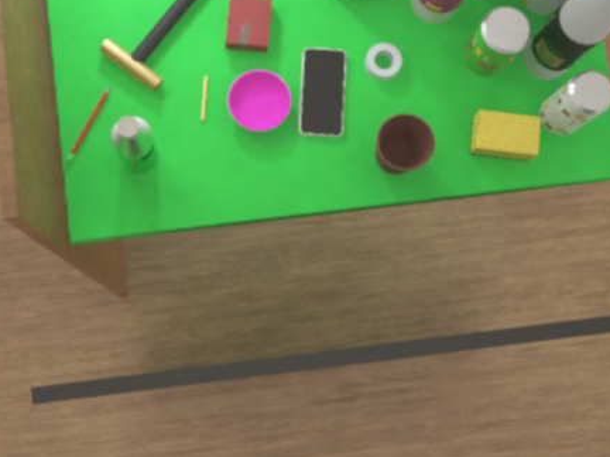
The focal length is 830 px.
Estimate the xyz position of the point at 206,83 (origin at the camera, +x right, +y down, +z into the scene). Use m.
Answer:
(-0.157, -0.232, 1.330)

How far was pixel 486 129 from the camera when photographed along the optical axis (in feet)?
4.344

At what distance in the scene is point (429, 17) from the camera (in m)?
1.371

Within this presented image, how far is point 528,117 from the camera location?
1334 mm

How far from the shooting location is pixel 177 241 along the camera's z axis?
221.1 centimetres

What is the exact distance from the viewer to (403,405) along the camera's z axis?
219.9 centimetres

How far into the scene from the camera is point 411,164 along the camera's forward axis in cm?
133.3

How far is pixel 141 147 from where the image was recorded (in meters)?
1.181

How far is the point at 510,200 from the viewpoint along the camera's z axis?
91.31 inches

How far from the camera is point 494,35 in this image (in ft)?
4.185

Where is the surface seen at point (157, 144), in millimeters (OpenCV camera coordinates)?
(-234, -133, 1310)

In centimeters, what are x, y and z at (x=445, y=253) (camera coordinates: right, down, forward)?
(37.5, 6.7, 227.8)
